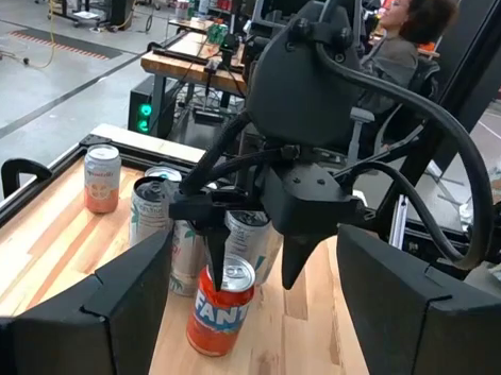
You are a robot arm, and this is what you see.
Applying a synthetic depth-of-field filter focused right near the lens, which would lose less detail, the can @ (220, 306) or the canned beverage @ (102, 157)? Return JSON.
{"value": "the can"}
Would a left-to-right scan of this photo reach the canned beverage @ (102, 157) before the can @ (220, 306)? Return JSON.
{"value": "yes"}
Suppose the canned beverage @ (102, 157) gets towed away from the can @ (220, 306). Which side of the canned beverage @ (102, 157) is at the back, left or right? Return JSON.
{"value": "right"}
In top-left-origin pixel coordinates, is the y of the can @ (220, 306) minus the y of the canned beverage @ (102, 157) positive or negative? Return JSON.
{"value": "positive"}
